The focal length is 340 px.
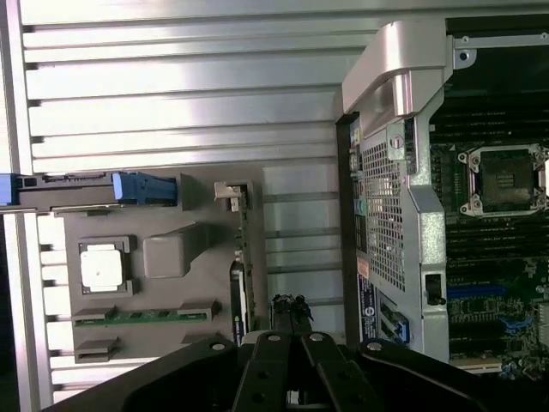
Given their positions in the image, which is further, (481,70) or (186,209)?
(186,209)

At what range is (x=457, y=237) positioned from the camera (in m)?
0.359

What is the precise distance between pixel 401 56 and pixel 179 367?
209 millimetres

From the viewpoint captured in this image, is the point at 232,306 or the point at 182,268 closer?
the point at 182,268

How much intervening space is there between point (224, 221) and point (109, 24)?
25.1 centimetres

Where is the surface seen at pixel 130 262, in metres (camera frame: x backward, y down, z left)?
(-0.367, 0.057, 0.156)

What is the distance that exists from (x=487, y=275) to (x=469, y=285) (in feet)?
0.075

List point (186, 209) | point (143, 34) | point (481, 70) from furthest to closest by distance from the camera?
1. point (143, 34)
2. point (186, 209)
3. point (481, 70)

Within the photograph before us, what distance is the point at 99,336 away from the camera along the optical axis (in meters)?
0.369

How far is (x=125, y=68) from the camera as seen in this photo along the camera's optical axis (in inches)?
14.53

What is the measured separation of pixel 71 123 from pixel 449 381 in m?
0.417

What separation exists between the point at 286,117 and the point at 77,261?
27.6 cm

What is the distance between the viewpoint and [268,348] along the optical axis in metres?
0.101

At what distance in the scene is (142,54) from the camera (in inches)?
14.51

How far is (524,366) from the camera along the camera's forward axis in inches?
14.57

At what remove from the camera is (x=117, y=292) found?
0.357 metres

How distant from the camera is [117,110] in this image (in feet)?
1.216

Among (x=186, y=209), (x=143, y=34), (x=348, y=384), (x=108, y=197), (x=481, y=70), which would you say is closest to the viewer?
(x=348, y=384)

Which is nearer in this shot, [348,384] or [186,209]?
[348,384]

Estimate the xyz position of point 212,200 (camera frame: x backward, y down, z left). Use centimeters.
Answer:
(-37.0, -1.0, 6.7)

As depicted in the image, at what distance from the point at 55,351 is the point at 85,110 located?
0.275 m

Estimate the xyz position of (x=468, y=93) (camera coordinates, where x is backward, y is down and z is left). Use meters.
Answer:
(-0.348, -0.121, -0.203)

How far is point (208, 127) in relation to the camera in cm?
37.2
